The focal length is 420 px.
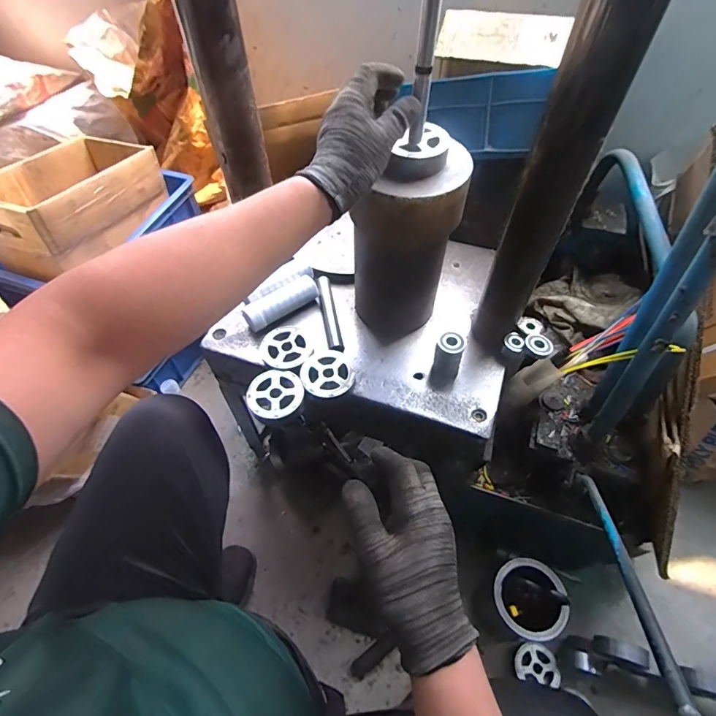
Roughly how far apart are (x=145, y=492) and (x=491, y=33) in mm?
873

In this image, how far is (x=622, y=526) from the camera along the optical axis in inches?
26.93

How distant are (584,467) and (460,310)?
0.307 metres

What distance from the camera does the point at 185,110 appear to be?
3.355ft

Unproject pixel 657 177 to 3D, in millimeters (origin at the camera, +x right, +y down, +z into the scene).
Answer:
(650, -392, 907)

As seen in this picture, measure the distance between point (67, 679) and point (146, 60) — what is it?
118.4 cm

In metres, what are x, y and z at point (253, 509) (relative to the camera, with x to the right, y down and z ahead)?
(-0.240, 0.349, 0.963)

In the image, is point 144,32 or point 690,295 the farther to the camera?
point 144,32

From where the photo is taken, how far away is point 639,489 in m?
0.674

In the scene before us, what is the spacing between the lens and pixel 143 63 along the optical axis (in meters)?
0.973

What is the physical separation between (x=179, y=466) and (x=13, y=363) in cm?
32.0

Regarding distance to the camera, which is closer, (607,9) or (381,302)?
(607,9)

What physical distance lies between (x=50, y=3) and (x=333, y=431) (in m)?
1.416

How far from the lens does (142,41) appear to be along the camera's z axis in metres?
0.937

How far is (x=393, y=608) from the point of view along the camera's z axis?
312 mm

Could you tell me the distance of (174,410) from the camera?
1.887ft

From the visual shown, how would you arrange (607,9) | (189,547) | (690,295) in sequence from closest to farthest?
(607,9), (690,295), (189,547)

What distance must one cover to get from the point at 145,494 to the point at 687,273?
68.0 centimetres

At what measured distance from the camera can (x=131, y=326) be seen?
0.317 meters

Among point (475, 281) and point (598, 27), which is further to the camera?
point (475, 281)

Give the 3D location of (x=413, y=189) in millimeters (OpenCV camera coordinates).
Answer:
(61, -186, 463)

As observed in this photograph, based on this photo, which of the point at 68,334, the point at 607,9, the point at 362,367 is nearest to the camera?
the point at 68,334

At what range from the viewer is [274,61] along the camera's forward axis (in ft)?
3.404
